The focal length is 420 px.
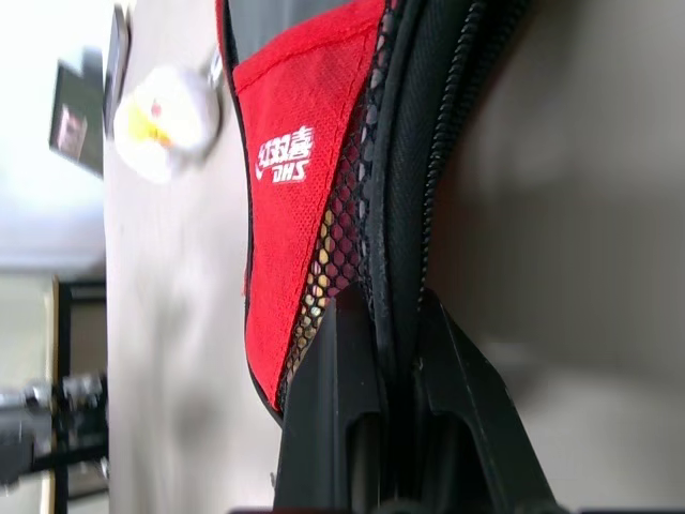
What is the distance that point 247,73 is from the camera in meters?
0.148

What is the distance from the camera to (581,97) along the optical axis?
81 millimetres

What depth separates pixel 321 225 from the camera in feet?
0.356

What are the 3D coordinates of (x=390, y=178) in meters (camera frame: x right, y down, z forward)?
(0.009, -0.013, 0.068)

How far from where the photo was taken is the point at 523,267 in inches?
3.59

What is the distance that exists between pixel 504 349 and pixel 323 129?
7.0 centimetres

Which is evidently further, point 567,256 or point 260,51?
point 260,51

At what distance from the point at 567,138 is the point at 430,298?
4.2cm

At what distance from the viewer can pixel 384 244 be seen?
2.69 inches

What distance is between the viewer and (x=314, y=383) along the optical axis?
2.52 inches

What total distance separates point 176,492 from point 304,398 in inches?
13.04

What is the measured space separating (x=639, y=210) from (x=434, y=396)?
0.166ft

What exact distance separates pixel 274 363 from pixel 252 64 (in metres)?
0.101

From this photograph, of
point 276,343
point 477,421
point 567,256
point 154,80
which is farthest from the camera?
point 154,80

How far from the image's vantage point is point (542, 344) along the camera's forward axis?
8.9 centimetres

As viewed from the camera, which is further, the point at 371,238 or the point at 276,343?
the point at 276,343

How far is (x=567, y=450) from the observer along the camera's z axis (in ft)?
0.277

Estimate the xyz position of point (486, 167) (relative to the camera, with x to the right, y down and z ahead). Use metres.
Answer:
(0.035, -0.021, 0.098)

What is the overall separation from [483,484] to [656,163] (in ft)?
0.201

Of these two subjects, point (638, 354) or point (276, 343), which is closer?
point (638, 354)

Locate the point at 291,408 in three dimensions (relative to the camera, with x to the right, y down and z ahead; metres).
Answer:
(-0.007, 0.022, 0.061)

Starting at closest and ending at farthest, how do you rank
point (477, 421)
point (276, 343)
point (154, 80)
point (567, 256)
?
point (477, 421)
point (567, 256)
point (276, 343)
point (154, 80)

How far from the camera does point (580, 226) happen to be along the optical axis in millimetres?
82
